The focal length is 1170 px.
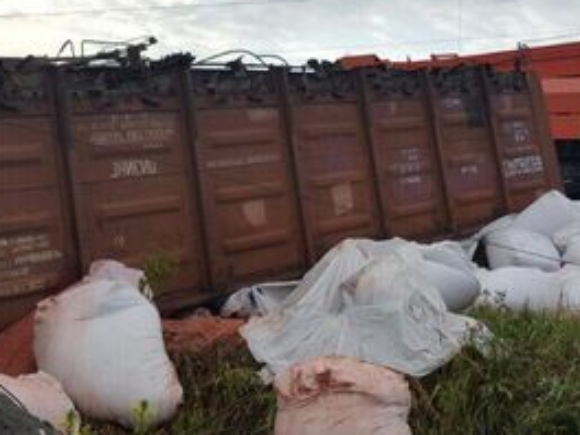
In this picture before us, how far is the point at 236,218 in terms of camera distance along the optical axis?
7423 millimetres

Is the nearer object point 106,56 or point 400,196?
point 106,56

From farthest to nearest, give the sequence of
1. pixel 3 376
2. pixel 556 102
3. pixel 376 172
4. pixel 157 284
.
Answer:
pixel 556 102 → pixel 376 172 → pixel 157 284 → pixel 3 376

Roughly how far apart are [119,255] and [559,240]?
354 centimetres

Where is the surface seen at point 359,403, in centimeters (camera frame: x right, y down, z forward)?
(27, 73, 458)

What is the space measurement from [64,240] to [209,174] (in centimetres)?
111

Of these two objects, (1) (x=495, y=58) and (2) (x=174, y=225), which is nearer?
(2) (x=174, y=225)

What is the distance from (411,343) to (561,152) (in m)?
8.58

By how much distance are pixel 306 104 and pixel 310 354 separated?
312cm

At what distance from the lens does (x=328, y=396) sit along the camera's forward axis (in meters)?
4.63

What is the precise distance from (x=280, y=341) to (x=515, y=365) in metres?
1.13

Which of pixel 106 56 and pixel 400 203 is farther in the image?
pixel 400 203

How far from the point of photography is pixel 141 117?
7.07 metres

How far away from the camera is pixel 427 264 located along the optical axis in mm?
6345

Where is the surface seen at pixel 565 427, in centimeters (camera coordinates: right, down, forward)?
(116, 89, 483)

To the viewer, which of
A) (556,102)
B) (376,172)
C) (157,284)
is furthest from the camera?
(556,102)

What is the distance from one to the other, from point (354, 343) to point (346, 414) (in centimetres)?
78

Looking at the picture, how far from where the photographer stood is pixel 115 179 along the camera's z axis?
688 centimetres

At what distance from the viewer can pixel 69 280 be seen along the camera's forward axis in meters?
6.62

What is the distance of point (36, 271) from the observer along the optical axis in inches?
255

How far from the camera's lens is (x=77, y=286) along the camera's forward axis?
592cm

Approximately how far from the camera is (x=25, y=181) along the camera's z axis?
21.3ft

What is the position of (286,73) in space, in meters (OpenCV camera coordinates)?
(-0.02, -0.98, 8.02)
